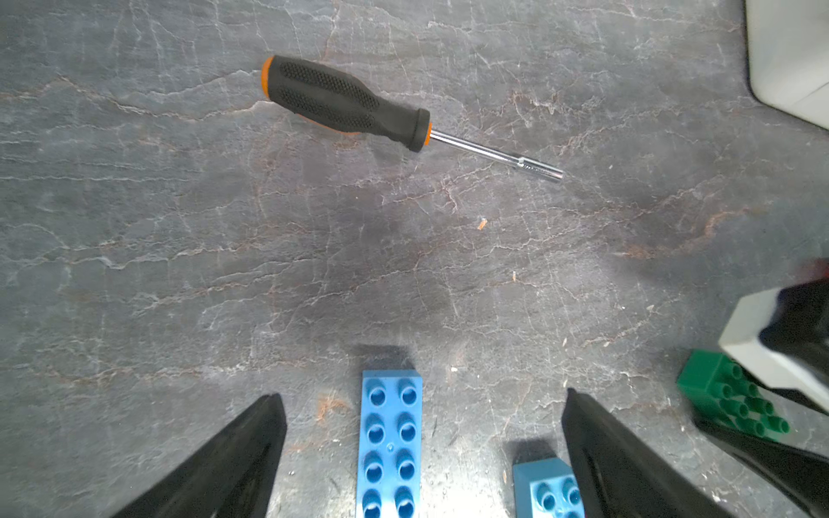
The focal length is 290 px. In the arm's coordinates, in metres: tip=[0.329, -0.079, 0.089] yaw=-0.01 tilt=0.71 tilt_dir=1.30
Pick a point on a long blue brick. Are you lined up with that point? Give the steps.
Long blue brick: at (390, 443)
Where the gripper would land if lowered vertically: (394, 380)
Gap right in the image ≈ -0.002 m
Gap up in the image ≈ -0.028 m
Image right, in the arm's axes = (cos(yaw), sin(yaw)) = (cos(-0.01), sin(-0.01)) = (1.000, -0.010)
Image up, in the arm's axes = (-sin(yaw), cos(yaw)) = (0.010, 1.000)
Move = gap right × image right + gap up × image up = -0.002 × (1.000, -0.010) + (-0.028) × (0.010, 1.000) = (-0.002, -0.028) m
New position = tip + move = (0.329, -0.079) + (-0.002, -0.028) = (0.327, -0.107) m
Length of the move = √((-0.002)² + (-0.028)²) = 0.028 m
Lined up (within 0.02 m)? 0.028 ≥ 0.02, so no
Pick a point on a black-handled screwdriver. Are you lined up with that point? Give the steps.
Black-handled screwdriver: at (346, 100)
Where the gripper would land if lowered vertically: (394, 380)
Gap right in the image ≈ -0.031 m
Gap up in the image ≈ 0.139 m
Image right, in the arm's axes = (cos(yaw), sin(yaw)) = (cos(-0.01), sin(-0.01)) = (1.000, -0.010)
Image up, in the arm's axes = (-sin(yaw), cos(yaw)) = (0.010, 1.000)
Move = gap right × image right + gap up × image up = -0.031 × (1.000, -0.010) + 0.139 × (0.010, 1.000) = (-0.030, 0.139) m
New position = tip + move = (0.329, -0.079) + (-0.030, 0.139) = (0.299, 0.060) m
Length of the move = √((-0.030)² + 0.139²) = 0.142 m
Lined up (within 0.02 m)? 0.142 ≥ 0.02, so no
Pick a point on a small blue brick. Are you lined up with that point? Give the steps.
Small blue brick: at (545, 491)
Where the gripper would land if lowered vertically: (394, 380)
Gap right in the image ≈ 0.083 m
Gap up in the image ≈ -0.056 m
Image right, in the arm's axes = (cos(yaw), sin(yaw)) = (cos(-0.01), sin(-0.01)) = (1.000, -0.010)
Image up, in the arm's axes = (-sin(yaw), cos(yaw)) = (0.010, 1.000)
Move = gap right × image right + gap up × image up = 0.083 × (1.000, -0.010) + (-0.056) × (0.010, 1.000) = (0.082, -0.057) m
New position = tip + move = (0.329, -0.079) + (0.082, -0.057) = (0.411, -0.136) m
Length of the move = √(0.082² + (-0.057)²) = 0.100 m
Lined up (within 0.02 m)? 0.100 ≥ 0.02, so no
